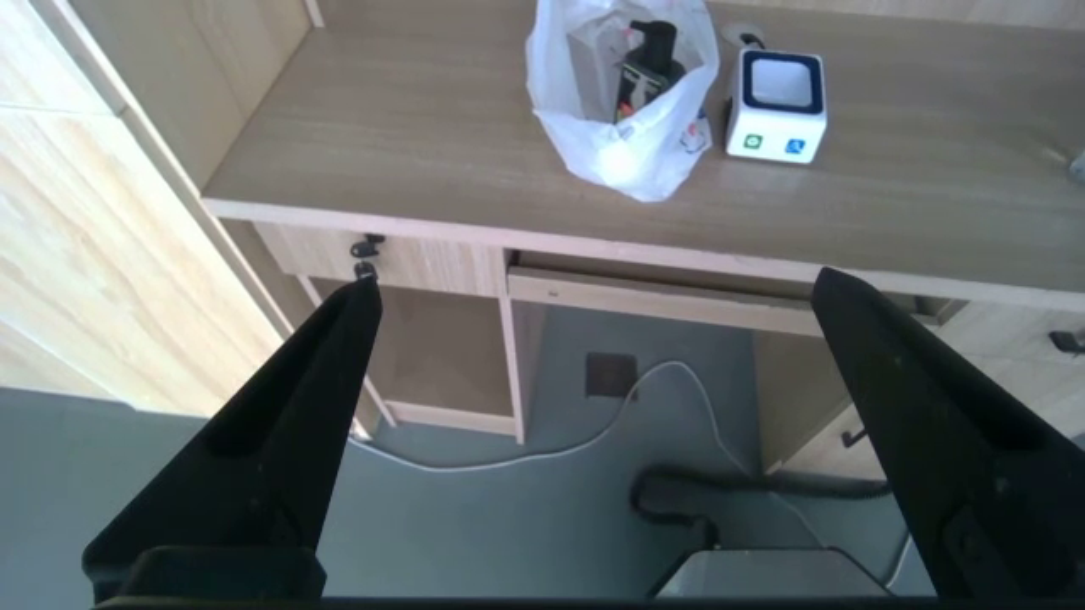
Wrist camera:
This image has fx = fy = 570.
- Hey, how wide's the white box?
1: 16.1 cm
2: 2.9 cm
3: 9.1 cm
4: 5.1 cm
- 3
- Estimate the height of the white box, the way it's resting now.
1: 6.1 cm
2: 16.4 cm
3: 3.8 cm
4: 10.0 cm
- 1
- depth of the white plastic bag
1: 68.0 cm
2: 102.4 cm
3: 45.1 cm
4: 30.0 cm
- 1
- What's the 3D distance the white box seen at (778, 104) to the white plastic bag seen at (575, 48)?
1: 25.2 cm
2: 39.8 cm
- 1
